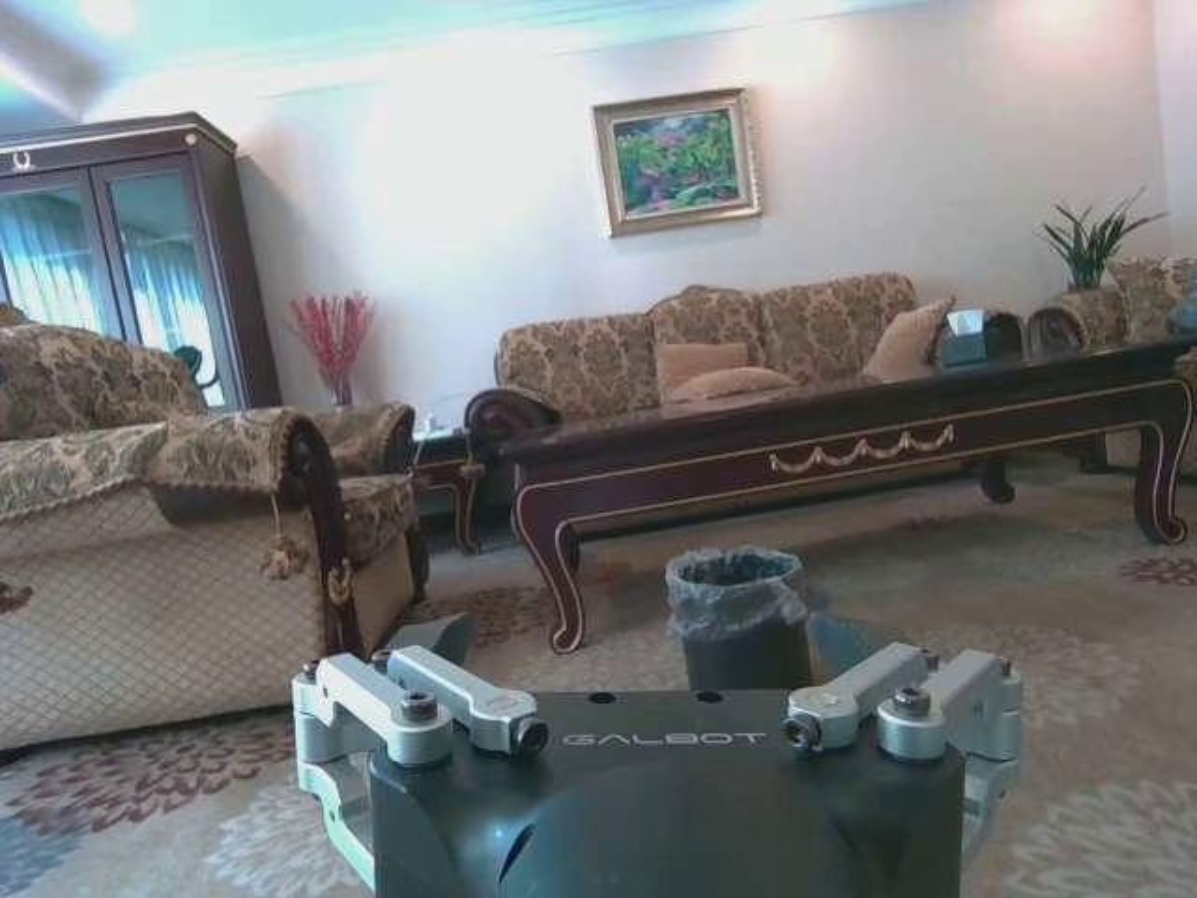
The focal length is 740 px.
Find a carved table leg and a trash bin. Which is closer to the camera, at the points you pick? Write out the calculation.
Carved table leg: pixel (1162, 440), depth ≈ 182.3 cm
Trash bin: pixel (737, 618), depth ≈ 119.2 cm
Comparison: 119.2 < 182.3
Closer: trash bin
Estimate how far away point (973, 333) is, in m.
2.096
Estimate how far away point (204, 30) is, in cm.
343.4
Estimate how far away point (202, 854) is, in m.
1.125
